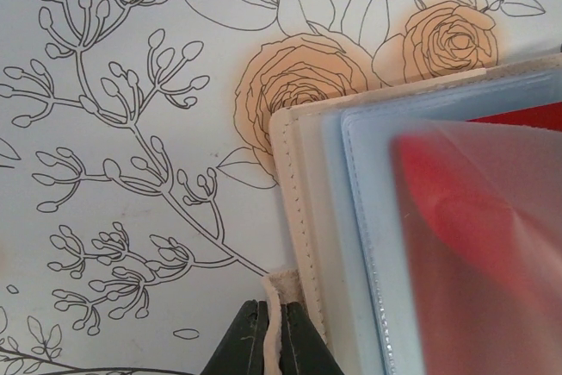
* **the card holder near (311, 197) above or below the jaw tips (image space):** above
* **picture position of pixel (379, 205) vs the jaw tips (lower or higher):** higher
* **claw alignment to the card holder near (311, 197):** right 1.0 cm, up 2.8 cm
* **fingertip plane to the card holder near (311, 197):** 1.5 cm
